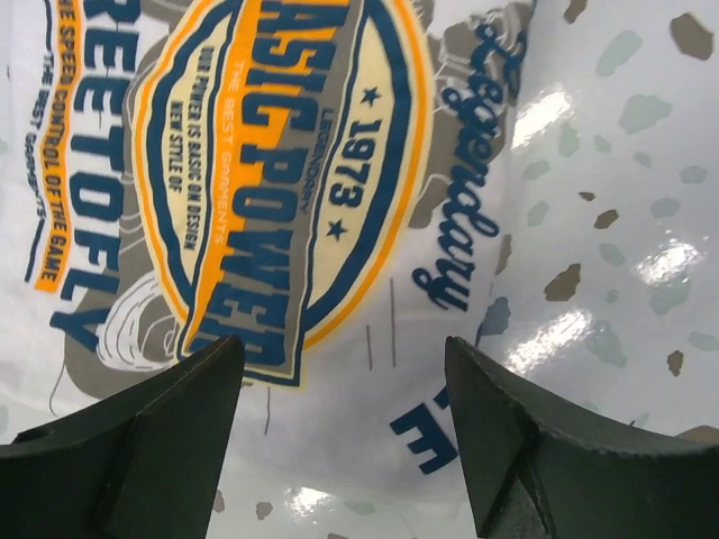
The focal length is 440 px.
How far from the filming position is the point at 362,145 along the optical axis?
16.3cm

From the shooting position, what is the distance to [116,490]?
0.07 m

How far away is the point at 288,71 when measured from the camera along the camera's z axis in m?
0.17

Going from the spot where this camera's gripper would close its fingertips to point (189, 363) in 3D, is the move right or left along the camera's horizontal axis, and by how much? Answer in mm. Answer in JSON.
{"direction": "left", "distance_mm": 38}

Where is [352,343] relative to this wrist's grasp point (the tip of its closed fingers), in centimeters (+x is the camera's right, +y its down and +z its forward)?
(0.3, 0.2, 1.9)

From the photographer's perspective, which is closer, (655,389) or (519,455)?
(519,455)

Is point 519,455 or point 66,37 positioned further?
point 66,37

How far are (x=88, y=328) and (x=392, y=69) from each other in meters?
0.17

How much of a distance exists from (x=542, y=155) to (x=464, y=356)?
0.10m

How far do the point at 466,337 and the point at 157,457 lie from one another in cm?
11.0

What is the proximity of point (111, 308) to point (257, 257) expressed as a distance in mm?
79

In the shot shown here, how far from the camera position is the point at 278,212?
173mm

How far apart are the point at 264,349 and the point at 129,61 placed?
135 millimetres

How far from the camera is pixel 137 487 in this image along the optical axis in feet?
0.26

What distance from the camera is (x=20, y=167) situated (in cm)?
19.8

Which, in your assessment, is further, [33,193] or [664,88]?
[33,193]

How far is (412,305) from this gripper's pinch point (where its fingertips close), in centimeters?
3.1

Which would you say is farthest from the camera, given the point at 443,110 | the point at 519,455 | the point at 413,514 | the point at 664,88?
the point at 413,514

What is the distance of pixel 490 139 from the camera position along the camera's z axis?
15.5cm

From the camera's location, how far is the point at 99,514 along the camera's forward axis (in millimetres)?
67

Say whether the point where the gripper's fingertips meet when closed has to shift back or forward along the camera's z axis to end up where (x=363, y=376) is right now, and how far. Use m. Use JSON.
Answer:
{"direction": "forward", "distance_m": 0.021}

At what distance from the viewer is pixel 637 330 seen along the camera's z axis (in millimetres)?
179

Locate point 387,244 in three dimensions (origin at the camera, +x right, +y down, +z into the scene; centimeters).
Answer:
(0.7, -1.1, 16.0)

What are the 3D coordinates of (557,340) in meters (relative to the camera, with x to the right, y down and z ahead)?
(0.081, 0.029, 0.185)

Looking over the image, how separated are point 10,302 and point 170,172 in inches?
4.18

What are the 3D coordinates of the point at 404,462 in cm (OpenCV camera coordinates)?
(1.5, 7.4, 17.2)

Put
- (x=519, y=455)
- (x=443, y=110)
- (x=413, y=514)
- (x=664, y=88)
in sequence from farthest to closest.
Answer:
(x=413, y=514), (x=664, y=88), (x=443, y=110), (x=519, y=455)
